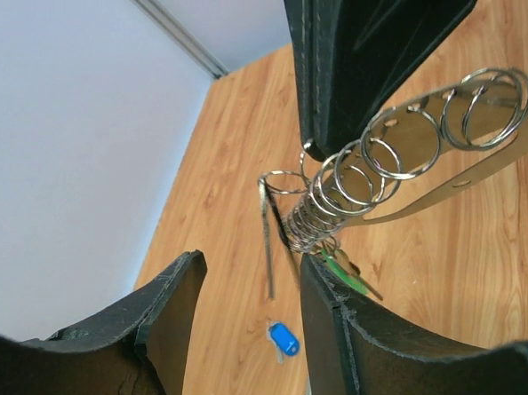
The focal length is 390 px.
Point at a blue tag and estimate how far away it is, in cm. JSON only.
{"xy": [282, 336], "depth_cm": 46.1}
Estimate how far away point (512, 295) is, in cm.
32.9
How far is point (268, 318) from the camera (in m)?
0.497
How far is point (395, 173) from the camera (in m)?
0.123
